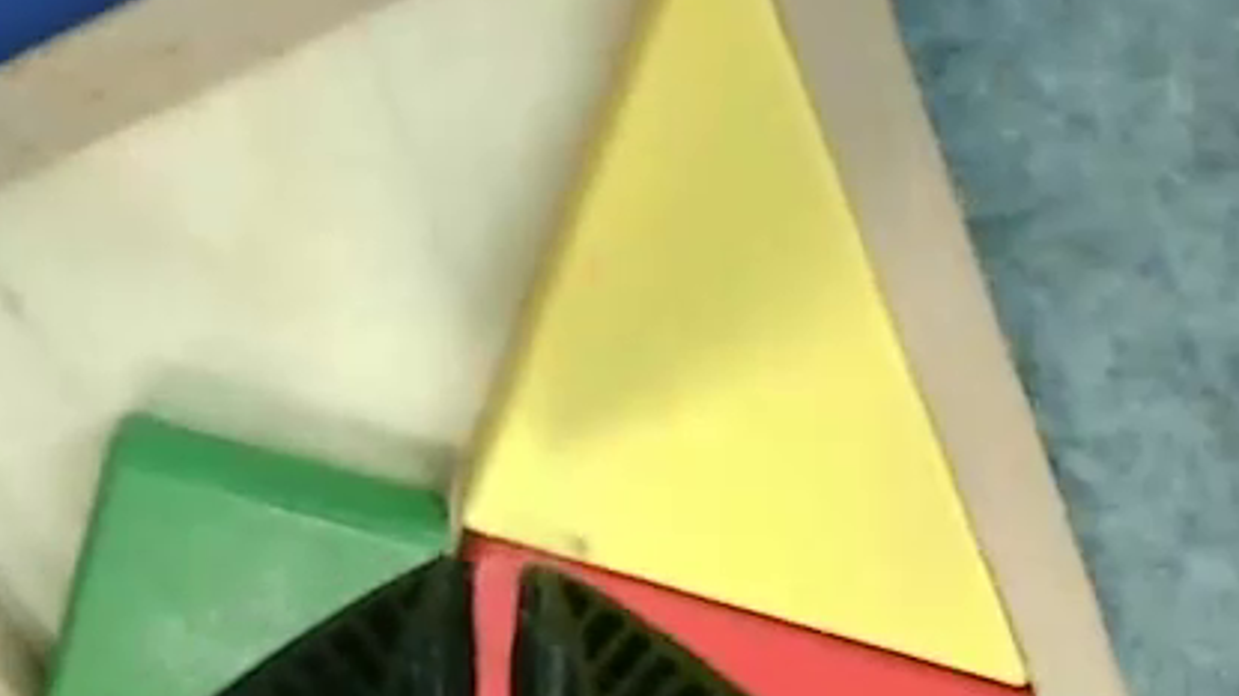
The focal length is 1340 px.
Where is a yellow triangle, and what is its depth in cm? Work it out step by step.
Pixel: (709, 428)
Edge pixels: (494, 416), (874, 272)
Size in pixels = √((874 − 494)² + (416 − 272)²) = 406 px
Actual size ≈ 4.1 cm
Depth = focal length × actual size / size in pixels = 1340 × 4.1 / 406 = 13.5 cm
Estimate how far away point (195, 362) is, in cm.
14.0
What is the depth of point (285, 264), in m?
0.137
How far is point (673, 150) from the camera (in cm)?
13.0
